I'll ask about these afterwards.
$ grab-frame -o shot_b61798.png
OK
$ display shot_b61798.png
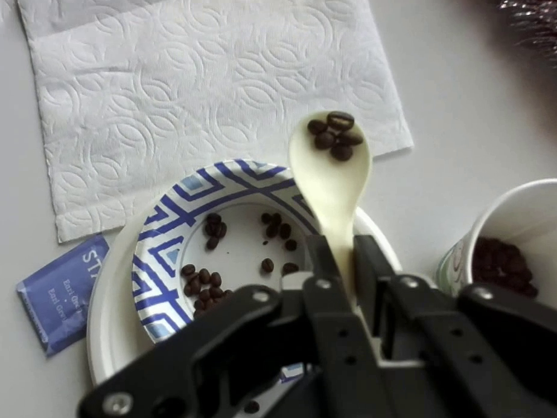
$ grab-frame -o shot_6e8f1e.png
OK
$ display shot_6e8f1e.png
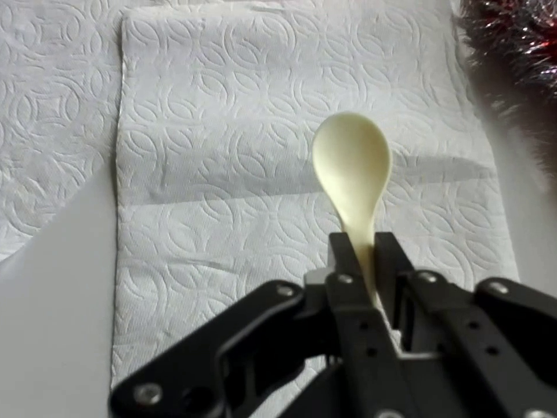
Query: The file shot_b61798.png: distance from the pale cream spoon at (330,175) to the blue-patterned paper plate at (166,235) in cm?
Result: 15.7
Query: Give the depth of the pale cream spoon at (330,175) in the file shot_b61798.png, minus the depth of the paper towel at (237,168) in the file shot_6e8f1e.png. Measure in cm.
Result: -13.2
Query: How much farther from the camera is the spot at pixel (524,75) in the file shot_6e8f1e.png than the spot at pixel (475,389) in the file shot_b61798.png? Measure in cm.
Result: 26.2
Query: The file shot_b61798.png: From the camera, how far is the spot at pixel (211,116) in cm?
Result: 34.5
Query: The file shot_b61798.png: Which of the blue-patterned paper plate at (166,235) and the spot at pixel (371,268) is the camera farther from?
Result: blue-patterned paper plate at (166,235)
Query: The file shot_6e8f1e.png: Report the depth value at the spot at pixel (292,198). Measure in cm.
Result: 31.6
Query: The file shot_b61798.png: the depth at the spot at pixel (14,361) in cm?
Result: 32.3
